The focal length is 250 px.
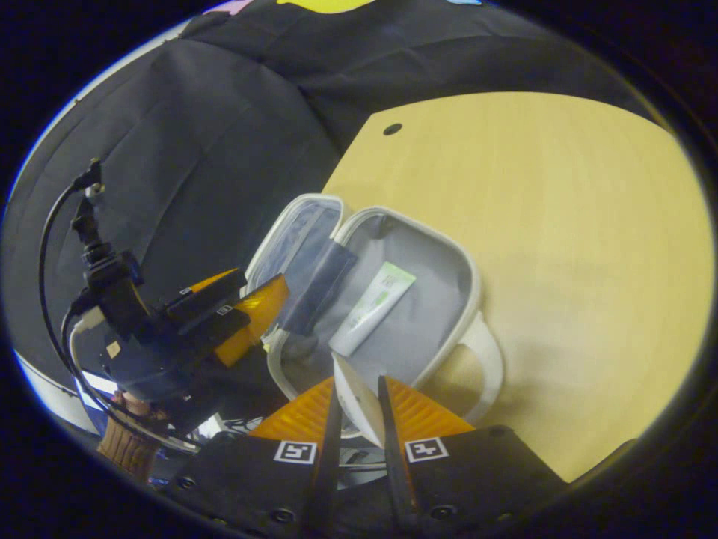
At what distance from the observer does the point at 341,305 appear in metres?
0.355

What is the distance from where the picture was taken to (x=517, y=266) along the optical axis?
233 mm

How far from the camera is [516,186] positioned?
264 mm

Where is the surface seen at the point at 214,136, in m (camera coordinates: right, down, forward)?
(-0.629, -0.666, 0.746)

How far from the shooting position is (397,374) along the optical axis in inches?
10.49

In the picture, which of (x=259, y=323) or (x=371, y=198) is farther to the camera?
(x=371, y=198)

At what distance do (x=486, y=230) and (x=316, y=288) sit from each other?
0.250 m

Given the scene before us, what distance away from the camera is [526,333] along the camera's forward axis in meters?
0.199

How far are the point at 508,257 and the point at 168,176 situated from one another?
1.213 m

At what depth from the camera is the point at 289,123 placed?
81.5 cm

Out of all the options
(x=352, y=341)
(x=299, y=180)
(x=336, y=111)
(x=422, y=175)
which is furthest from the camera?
(x=299, y=180)

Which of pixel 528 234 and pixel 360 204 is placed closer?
pixel 528 234

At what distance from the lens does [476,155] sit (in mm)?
326

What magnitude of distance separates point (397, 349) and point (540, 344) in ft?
0.569

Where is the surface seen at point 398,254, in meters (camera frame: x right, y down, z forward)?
(0.056, -0.024, 0.335)

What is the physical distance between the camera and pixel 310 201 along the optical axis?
44.4cm

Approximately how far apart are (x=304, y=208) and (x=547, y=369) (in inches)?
19.11

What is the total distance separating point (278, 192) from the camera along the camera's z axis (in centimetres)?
102.6

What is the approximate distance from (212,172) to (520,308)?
115.9 centimetres

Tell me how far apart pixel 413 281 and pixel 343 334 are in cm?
12.2

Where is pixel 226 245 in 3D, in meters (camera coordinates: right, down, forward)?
(-0.629, -0.131, 1.008)

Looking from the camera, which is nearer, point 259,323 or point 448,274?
point 259,323

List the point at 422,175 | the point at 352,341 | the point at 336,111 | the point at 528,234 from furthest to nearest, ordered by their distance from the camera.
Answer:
1. the point at 336,111
2. the point at 422,175
3. the point at 352,341
4. the point at 528,234
